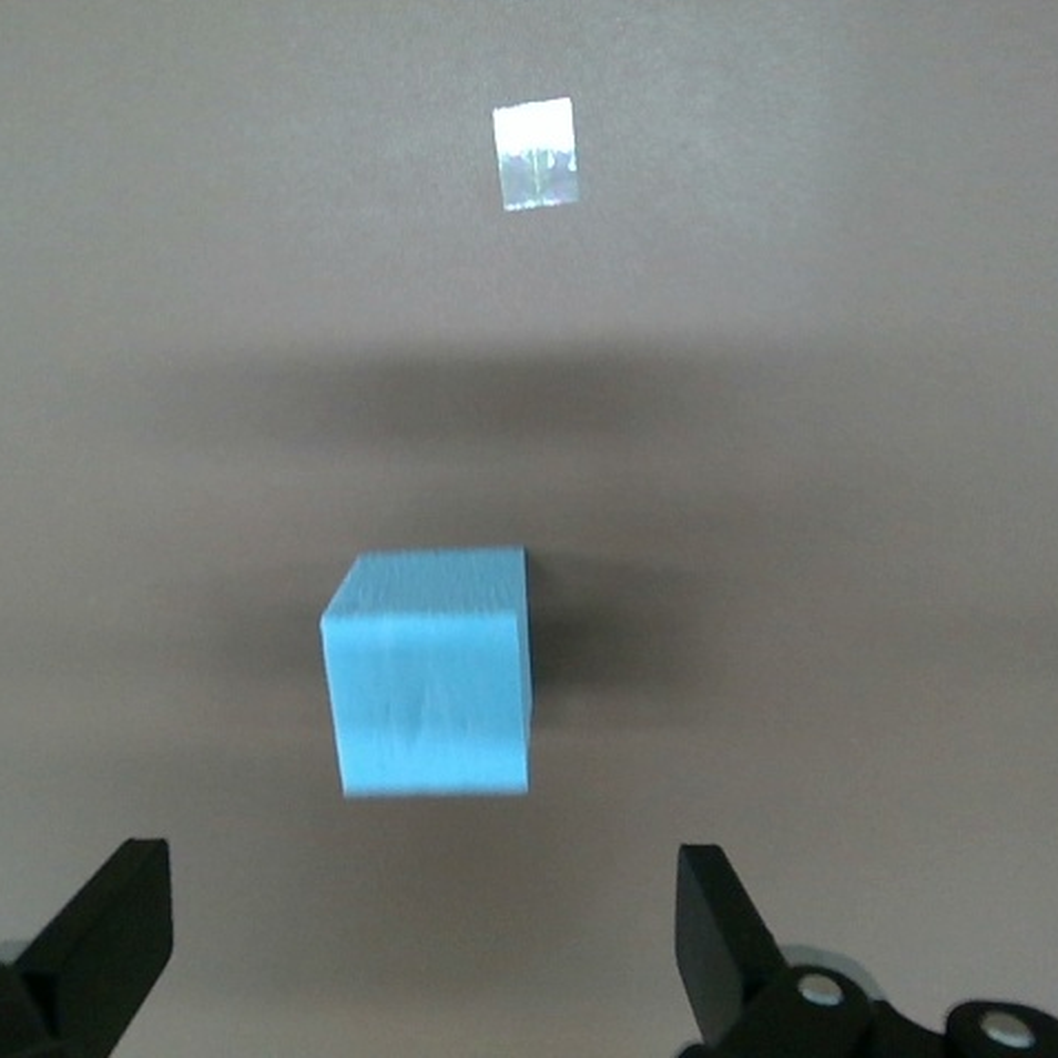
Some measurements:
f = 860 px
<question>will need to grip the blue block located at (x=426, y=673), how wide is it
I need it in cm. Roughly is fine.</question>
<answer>The blue block located at (x=426, y=673) is roughly 6 centimeters across.</answer>
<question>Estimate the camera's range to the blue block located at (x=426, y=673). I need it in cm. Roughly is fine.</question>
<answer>The depth at the blue block located at (x=426, y=673) is 26 centimeters.</answer>
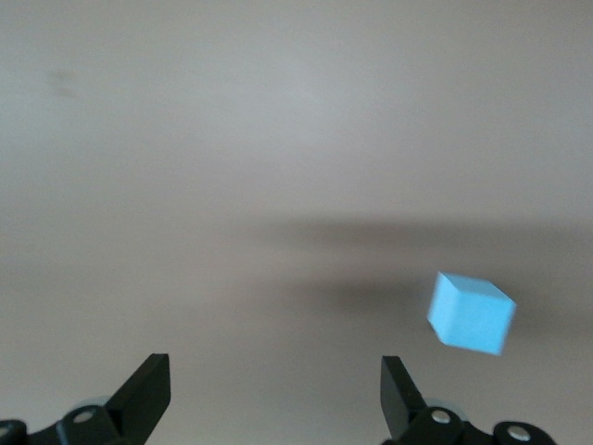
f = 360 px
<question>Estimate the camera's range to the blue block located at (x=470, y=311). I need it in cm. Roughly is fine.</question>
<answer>The depth at the blue block located at (x=470, y=311) is 38 centimeters.</answer>
